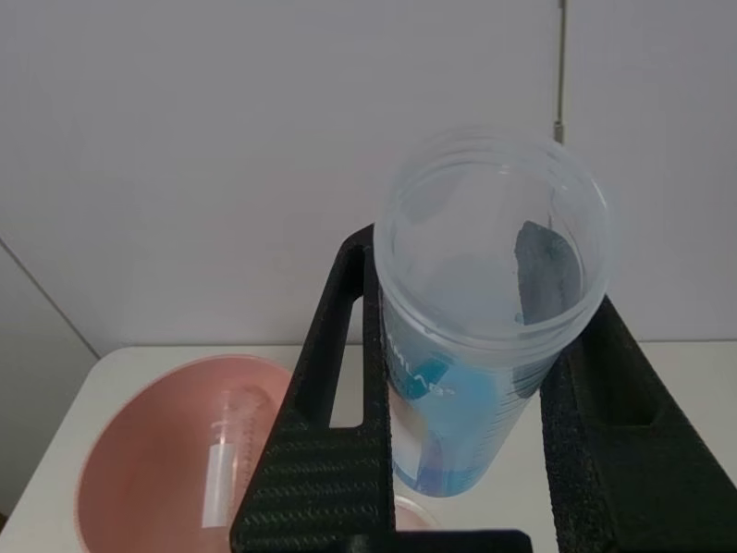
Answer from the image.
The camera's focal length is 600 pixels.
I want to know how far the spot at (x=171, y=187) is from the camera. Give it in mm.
~395mm.

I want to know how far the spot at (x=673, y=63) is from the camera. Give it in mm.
~288mm.

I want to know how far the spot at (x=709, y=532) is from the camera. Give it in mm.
~63mm.

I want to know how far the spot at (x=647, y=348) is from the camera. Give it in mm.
~449mm.

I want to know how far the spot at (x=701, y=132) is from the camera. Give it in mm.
~314mm.

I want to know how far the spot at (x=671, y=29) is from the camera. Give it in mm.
~276mm.

